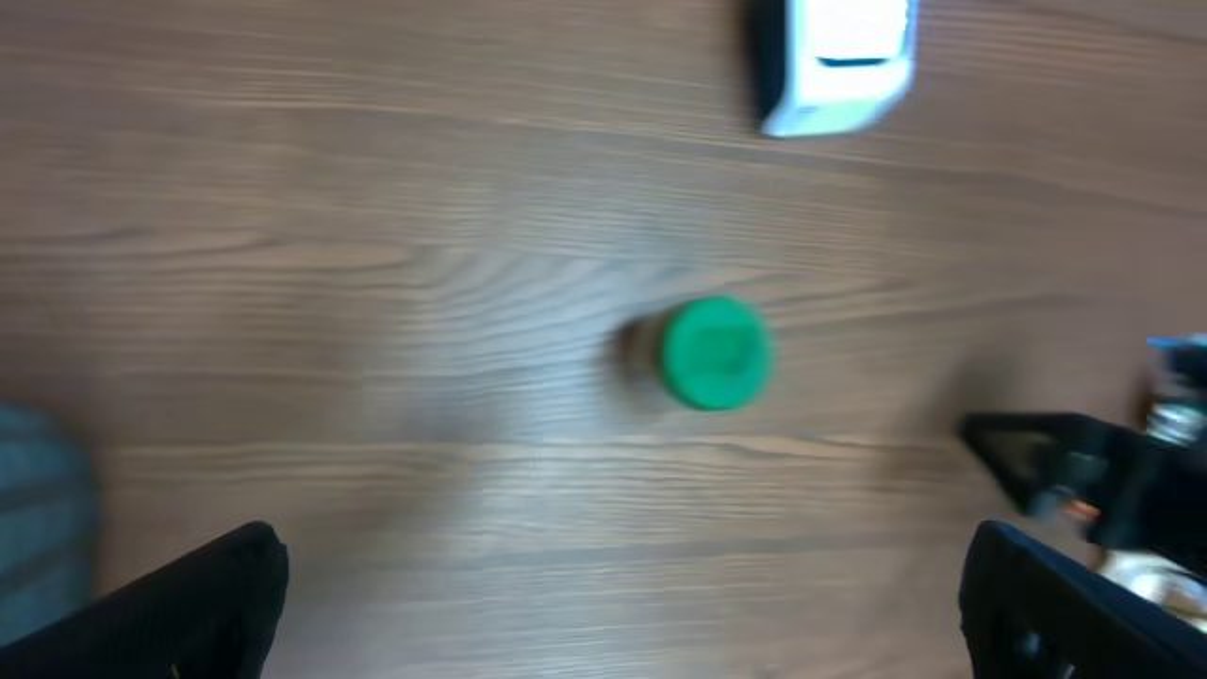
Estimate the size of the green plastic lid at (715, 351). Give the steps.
Real size: about 6.4 cm
Endpoints: (715, 297), (715, 410)
Size in the image = 410 - 297 = 113 px
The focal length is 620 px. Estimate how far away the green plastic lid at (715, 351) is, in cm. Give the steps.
Distance from the camera = focal length * real size / size in the image = 620 * 6.4 / 113 = 35.1 cm
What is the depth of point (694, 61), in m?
0.450
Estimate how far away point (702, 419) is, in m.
0.431
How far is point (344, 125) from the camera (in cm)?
38.4
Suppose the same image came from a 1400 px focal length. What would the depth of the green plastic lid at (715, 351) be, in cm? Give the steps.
Distance from the camera = focal length * real size / size in the image = 1400 * 6.4 / 113 = 79.3 cm
